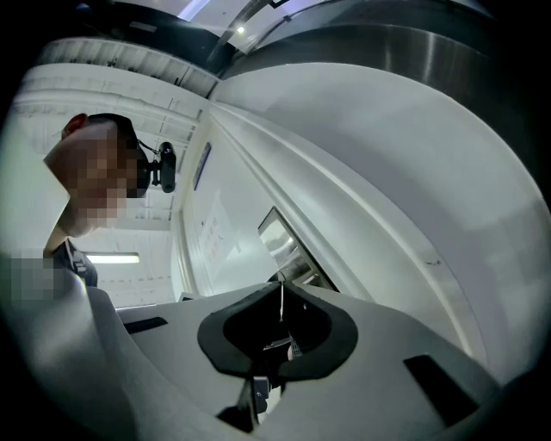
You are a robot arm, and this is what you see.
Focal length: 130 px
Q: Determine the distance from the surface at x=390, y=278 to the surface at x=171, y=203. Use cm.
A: approx. 191.7 cm
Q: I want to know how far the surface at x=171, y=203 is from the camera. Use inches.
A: approx. 52.9 in
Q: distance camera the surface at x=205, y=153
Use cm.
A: approx. 62.3 cm
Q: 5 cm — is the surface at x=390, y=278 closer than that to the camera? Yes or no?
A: no
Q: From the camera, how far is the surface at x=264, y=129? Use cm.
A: approx. 22.3 cm
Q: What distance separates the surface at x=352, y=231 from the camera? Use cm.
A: approx. 13.0 cm
